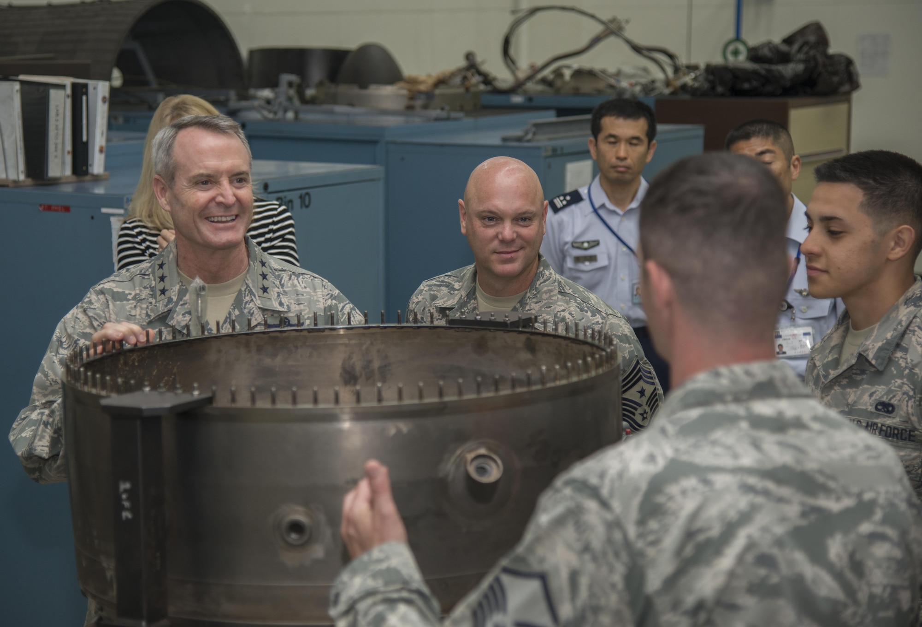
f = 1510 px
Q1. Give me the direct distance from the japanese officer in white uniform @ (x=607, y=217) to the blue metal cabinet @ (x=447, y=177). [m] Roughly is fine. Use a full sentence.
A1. The blue metal cabinet @ (x=447, y=177) lies at a distance from the japanese officer in white uniform @ (x=607, y=217) of about 0.5 m.

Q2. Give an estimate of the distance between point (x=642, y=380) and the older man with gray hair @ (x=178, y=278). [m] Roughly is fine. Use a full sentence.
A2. The distance separating point (x=642, y=380) and the older man with gray hair @ (x=178, y=278) is roughly 0.9 m.

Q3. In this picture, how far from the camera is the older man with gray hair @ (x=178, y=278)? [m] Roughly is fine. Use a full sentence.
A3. Measured from the camera, the older man with gray hair @ (x=178, y=278) is 2.7 m away.

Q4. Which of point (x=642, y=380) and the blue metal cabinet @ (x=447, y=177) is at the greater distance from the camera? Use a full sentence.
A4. Checking point (x=642, y=380) against the blue metal cabinet @ (x=447, y=177), the farther from the camera turns out to be the blue metal cabinet @ (x=447, y=177).

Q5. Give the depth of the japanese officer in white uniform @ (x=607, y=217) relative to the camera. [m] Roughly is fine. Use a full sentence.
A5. From the lens, the japanese officer in white uniform @ (x=607, y=217) is about 3.9 m away.

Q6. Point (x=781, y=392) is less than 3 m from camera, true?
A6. yes

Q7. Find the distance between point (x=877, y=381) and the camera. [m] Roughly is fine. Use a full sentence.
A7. Point (x=877, y=381) appears at a camera distance of 2.6 m.

